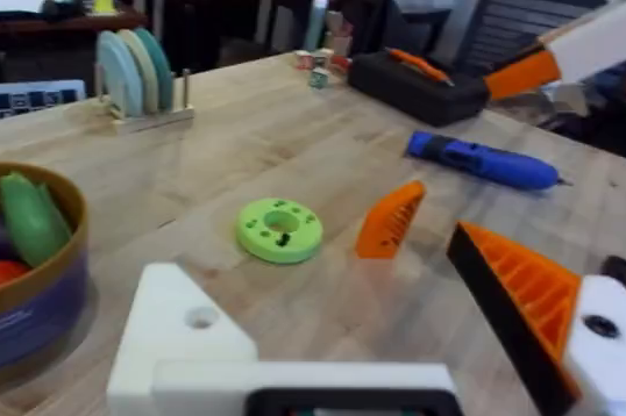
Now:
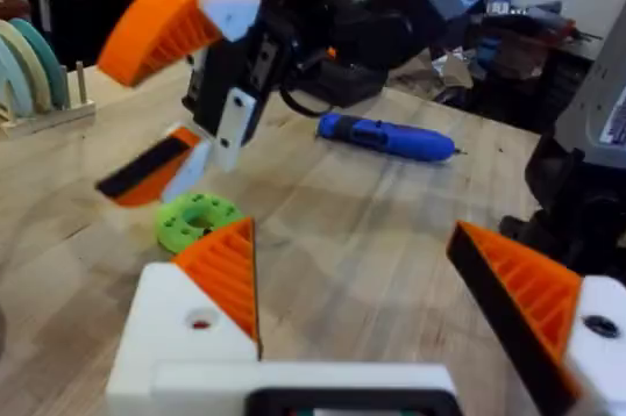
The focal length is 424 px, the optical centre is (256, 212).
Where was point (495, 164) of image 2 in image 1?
[604, 199]
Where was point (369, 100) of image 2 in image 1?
[466, 121]
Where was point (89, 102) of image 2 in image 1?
[189, 107]
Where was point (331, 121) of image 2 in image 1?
[421, 140]
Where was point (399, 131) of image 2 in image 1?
[496, 156]
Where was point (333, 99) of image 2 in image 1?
[427, 118]
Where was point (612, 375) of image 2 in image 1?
on the gripper
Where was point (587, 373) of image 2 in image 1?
on the gripper
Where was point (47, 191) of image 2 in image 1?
[144, 184]
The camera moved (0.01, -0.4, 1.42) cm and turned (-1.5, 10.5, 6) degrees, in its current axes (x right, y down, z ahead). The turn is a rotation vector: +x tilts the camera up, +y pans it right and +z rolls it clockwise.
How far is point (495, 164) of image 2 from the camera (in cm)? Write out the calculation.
In image 1: (604, 199)
Lens distortion: small
With the camera's turn undone = (604, 199) rotated by (1.5, -10.5, -6) degrees = (487, 162)
Shift in x = 487 − 495 = -8 px, too small to triangulate
Estimated depth ≈ 68.3 cm
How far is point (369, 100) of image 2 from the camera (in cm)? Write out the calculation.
In image 1: (466, 121)
Lens distortion: small
With the camera's turn undone = (466, 121) rotated by (1.5, -10.5, -6) degrees = (367, 100)
Shift in x = 367 − 369 = -2 px, too small to triangulate
Estimated depth ≈ 83.5 cm
